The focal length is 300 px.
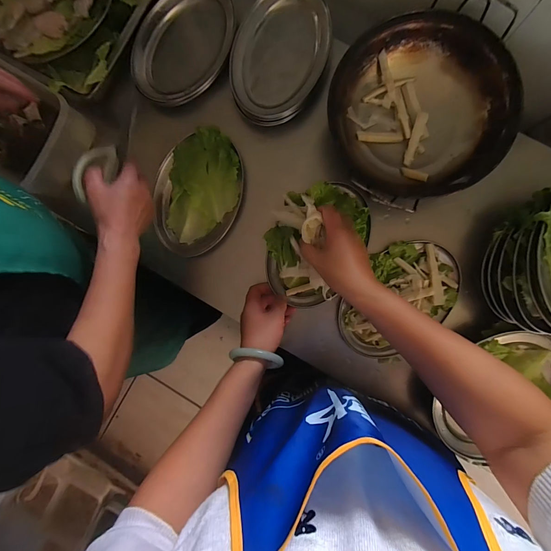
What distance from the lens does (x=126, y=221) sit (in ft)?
1.321

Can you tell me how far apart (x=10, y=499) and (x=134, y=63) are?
1.554 meters

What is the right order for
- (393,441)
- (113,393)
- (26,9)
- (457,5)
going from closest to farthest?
1. (393,441)
2. (113,393)
3. (457,5)
4. (26,9)

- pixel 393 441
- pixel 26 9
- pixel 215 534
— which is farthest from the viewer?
pixel 26 9

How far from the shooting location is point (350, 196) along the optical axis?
476mm

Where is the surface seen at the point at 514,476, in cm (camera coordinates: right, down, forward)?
(21.4, 17.9, 26.5)

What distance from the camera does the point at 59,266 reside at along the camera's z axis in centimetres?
37.4

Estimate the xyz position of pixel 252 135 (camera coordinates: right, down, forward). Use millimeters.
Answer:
(-40, -252, 535)

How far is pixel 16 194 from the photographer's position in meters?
0.404

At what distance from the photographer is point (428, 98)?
1.490ft

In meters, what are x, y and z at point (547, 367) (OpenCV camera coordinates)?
(0.396, 0.133, 0.427)

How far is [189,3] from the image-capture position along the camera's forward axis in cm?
48.5

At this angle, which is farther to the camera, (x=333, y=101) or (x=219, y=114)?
(x=219, y=114)

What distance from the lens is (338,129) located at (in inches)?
17.02

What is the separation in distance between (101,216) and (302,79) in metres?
0.369

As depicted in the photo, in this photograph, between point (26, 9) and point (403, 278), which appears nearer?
point (403, 278)

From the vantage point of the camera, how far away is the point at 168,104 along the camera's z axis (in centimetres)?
50.8

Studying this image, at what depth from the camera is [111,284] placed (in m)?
0.373

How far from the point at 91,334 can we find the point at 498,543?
1.287 ft

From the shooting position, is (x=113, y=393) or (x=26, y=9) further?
(x=26, y=9)

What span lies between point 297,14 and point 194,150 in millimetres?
264

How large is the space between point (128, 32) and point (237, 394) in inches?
23.07

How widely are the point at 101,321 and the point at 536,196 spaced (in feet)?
1.924
